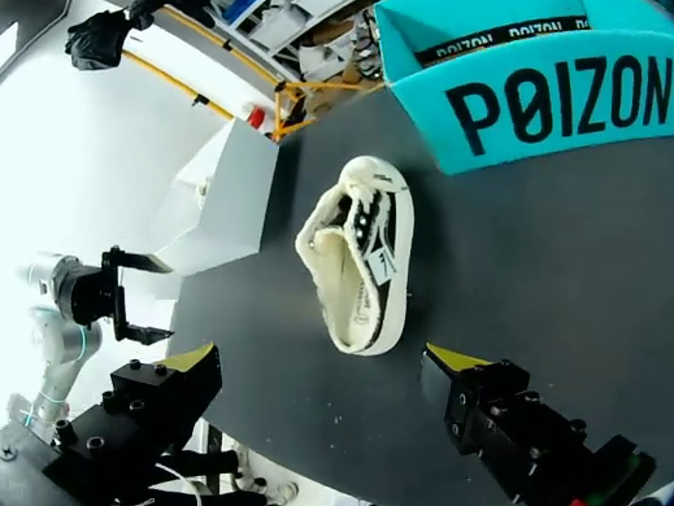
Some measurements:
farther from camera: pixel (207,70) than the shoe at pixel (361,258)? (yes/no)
Yes.
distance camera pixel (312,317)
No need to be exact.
Looks like 385 millimetres.
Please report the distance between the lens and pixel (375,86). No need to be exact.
I'd estimate 1571 millimetres.
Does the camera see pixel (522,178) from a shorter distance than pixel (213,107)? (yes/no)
Yes.
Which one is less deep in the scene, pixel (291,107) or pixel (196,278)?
pixel (196,278)
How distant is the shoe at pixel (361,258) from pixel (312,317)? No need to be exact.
Roughly 158 millimetres in a straight line.
